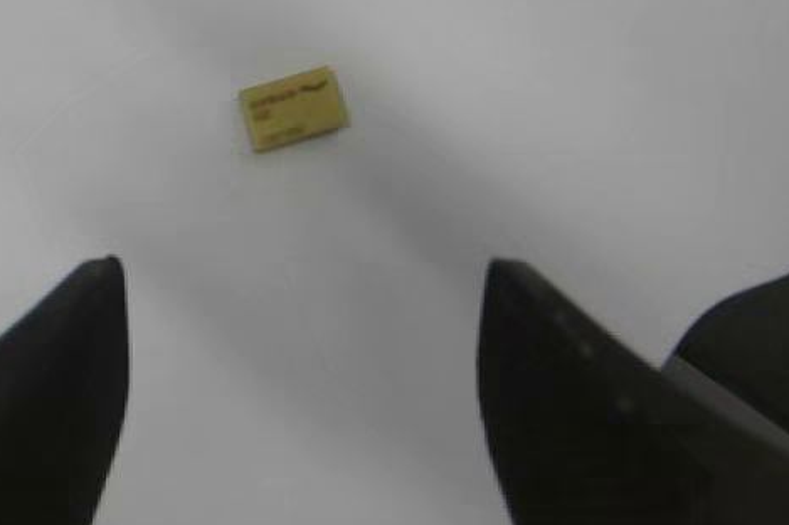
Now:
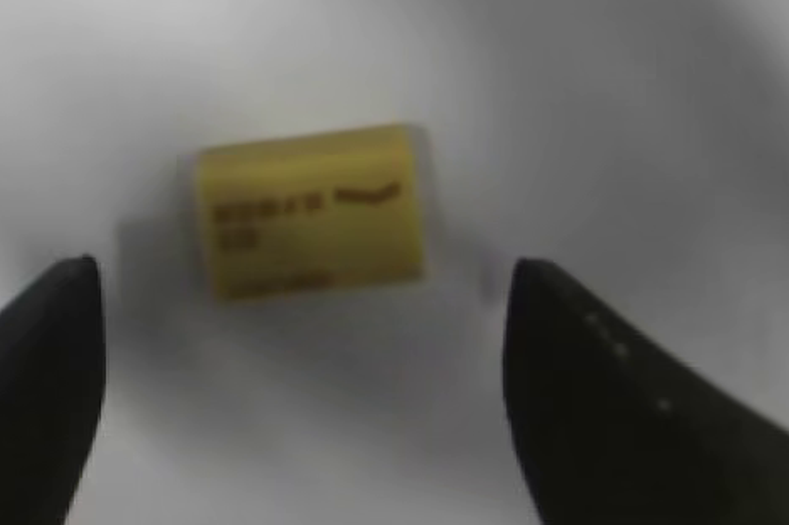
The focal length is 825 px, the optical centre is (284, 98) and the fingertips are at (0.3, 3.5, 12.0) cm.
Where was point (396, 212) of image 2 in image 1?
[327, 94]
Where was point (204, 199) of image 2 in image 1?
[244, 99]
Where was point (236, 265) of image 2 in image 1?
[262, 128]
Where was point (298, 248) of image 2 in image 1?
[288, 114]
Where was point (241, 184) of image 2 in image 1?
[260, 92]
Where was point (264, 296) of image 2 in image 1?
[277, 149]
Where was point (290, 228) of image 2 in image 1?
[283, 106]
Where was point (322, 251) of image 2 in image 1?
[299, 114]
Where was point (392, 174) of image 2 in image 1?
[322, 77]
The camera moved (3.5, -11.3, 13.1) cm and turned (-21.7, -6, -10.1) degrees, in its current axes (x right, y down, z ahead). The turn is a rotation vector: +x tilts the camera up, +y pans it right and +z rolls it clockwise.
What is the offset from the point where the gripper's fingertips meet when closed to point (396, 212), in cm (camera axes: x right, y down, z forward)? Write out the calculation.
Match in image 1: (327, 94)
Lens distortion: small
Corrected for the turn = (327, 94) rotated by (21.7, 6, 10.1) degrees = (451, -219)
Disparity in y = -219 - 212 = -431 px
Pixels from centre = -219 - 98 = -317 px
Depth = (focal length × move down - pixels from centre × move ahead) / disparity = (825 × (-11.3) - (-317) × 13.1) / (-431) = (-9322.5 - (-4152.7)) / (-431) = -5169.8 / (-431) = 12.0 cm
Right of the camera = (x - centre x) × depth / focal length = (396 - 284) × 12.0 / 825 = 1.6 cm
Down from the camera = (y - centre y) × depth / focal length = (212 - 98) × 12.0 / 825 = 1.7 cm
Offset = (right, down, depth) - fingertips = (1.6, 1.7, 12.0) - (0.3, 3.5, 12.0) = (1.3, -1.8, 0.0) cm
Between the fingers? maybe
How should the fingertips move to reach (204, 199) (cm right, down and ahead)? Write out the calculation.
Match in image 1: (244, 99)
Lens distortion: small
Corrected for the turn = (244, 99) rotated by (21.7, 6, 10.1) degrees = (361, -228)
Disparity in y = -228 - 199 = -427 px
Pixels from centre = -228 - 98 = -326 px
Depth = (focal length × move down - pixels from centre × move ahead) / disparity = (825 × (-11.3) - (-326) × 13.1) / (-427) = (-9322.5 - (-4270.6)) / (-427) = -5051.9 / (-427) = 11.8 cm
Right of the camera = (x - centre x) × depth / focal length = (204 - 284) × 11.8 / 825 = -1.1 cm
Down from the camera = (y - centre y) × depth / focal length = (199 - 98) × 11.8 / 825 = 1.4 cm
Offset = (right, down, depth) - fingertips = (-1.1, 1.4, 11.8) - (0.3, 3.5, 12.0) = (-1.4, -2.1, -0.2) cm
Between the fingers? no
